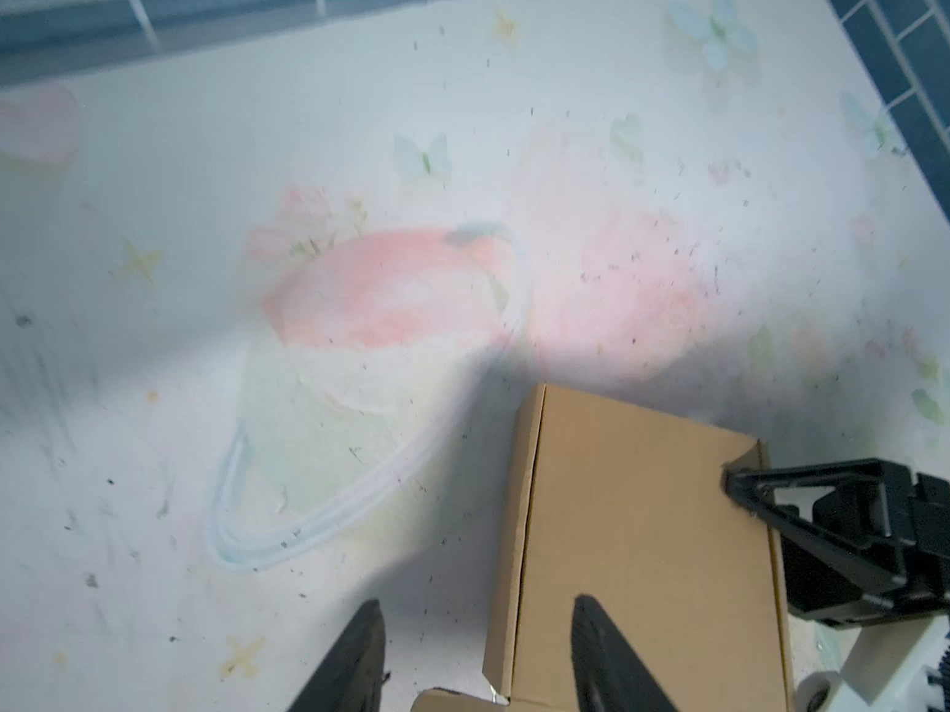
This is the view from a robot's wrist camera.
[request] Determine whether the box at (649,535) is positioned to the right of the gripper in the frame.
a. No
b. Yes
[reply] b.
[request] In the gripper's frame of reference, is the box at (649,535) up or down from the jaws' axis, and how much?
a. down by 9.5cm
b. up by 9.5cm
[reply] a.
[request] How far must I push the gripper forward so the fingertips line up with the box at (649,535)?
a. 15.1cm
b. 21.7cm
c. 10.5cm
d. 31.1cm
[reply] c.
